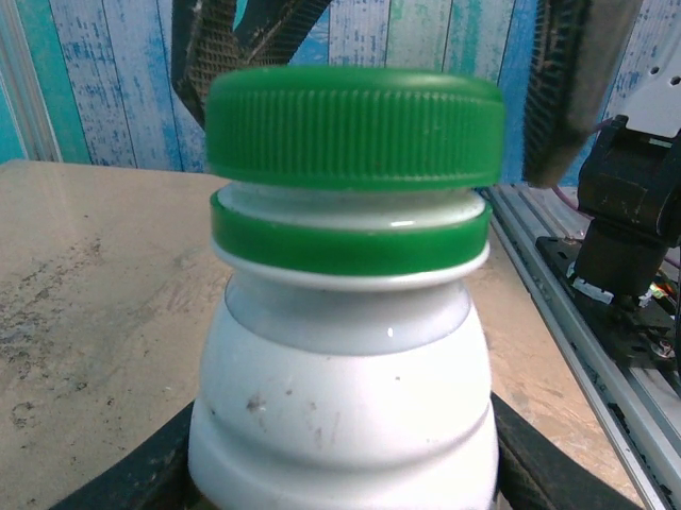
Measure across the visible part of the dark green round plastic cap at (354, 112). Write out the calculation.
Real size: about 1.2 cm
Edges: (352, 189), (356, 68)
Size in the image = sqrt((356 - 352)^2 + (189 - 68)^2) = 121 px
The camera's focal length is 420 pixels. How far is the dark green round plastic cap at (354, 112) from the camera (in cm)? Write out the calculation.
Distance = focal length * real size / size in the image = 420 * 1.2 / 121 = 4.2 cm
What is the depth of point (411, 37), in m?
0.567
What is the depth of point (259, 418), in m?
0.050
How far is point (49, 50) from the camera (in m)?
0.620
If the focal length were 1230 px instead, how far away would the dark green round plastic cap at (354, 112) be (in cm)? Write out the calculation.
Distance = focal length * real size / size in the image = 1230 * 1.2 / 121 = 12.2 cm
